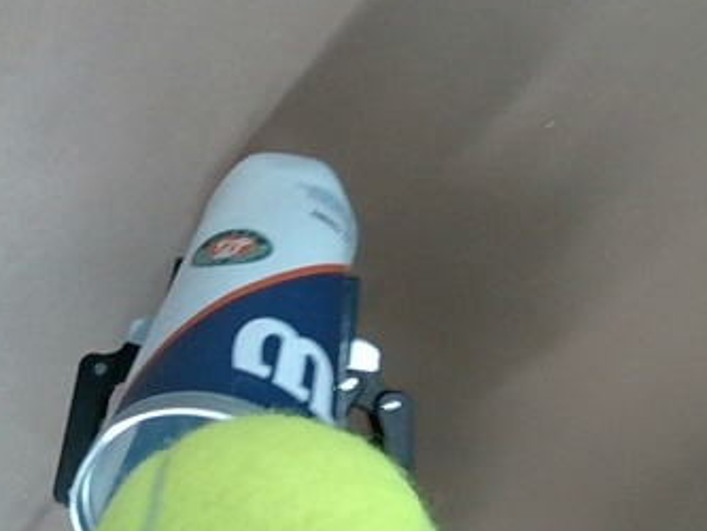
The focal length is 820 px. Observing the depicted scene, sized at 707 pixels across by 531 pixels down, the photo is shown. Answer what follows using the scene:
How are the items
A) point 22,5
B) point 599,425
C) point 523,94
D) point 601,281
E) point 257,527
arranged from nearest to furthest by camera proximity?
point 257,527 → point 22,5 → point 523,94 → point 601,281 → point 599,425

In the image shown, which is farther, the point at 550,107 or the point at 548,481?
the point at 548,481

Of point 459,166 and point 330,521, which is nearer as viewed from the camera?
point 330,521

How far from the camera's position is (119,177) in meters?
0.388

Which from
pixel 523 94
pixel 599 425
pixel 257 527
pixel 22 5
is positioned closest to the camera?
pixel 257 527

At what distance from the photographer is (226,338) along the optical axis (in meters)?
0.228

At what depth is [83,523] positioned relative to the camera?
8.20 inches

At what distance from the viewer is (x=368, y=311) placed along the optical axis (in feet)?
1.428

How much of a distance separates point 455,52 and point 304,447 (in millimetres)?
276

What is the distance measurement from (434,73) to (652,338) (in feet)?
0.650

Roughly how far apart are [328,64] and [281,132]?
0.038 meters

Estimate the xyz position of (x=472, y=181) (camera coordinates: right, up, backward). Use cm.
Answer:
(5.7, 4.1, -40.3)

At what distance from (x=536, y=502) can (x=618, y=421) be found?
75 mm

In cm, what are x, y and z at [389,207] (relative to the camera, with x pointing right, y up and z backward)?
(1.7, 2.8, -40.6)

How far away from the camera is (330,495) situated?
126 millimetres

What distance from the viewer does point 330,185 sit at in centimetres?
36.1

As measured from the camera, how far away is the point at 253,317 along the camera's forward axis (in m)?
0.241

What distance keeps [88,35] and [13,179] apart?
80 mm

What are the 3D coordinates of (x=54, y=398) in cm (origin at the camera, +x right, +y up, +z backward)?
(-16.5, -7.3, -44.4)

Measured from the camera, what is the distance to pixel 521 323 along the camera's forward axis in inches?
17.59

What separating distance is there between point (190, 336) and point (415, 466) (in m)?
0.293

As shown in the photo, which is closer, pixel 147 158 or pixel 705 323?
pixel 147 158

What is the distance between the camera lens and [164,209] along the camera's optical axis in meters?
0.398
